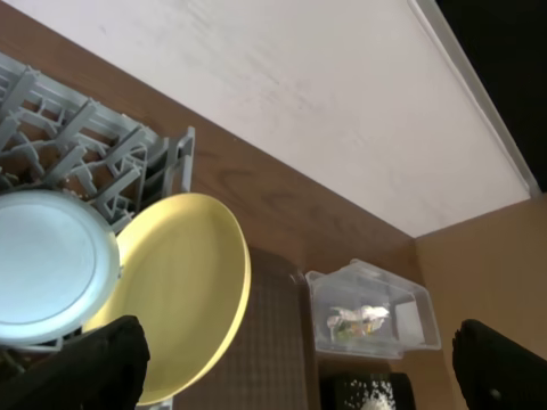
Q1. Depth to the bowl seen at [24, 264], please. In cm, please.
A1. Depth: 25.8 cm.

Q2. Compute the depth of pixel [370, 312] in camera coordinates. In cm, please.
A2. Roughly 74.3 cm from the viewpoint.

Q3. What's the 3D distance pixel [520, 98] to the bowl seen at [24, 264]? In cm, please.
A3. Straight line: 82.9 cm.

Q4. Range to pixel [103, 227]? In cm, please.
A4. About 28.8 cm from the camera.

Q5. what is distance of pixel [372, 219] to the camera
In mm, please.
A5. Close to 986 mm.

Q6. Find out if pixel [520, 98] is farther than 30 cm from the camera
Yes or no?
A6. Yes.

